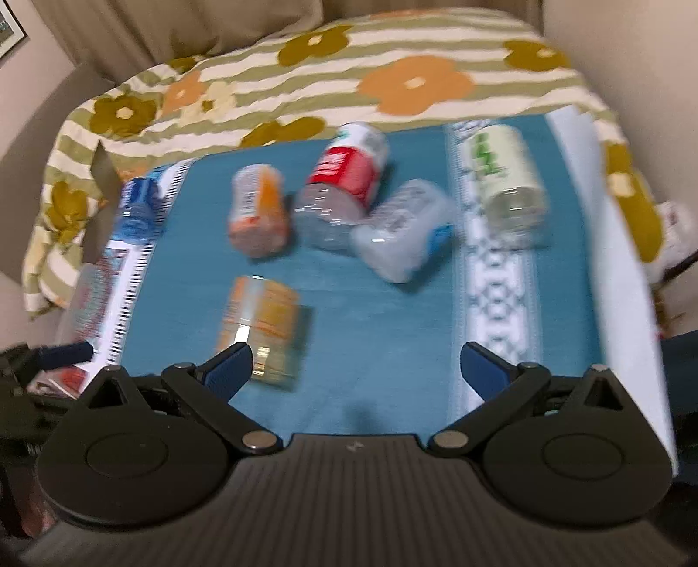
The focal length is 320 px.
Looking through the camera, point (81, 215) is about 80.4 centimeters away.
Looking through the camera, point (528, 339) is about 23.5 centimeters away.
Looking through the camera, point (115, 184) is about 75.0 centimeters away.
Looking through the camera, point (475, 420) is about 6.3 centimeters away.
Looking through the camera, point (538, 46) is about 67.0 centimeters away.
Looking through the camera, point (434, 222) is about 24.6 centimeters away.
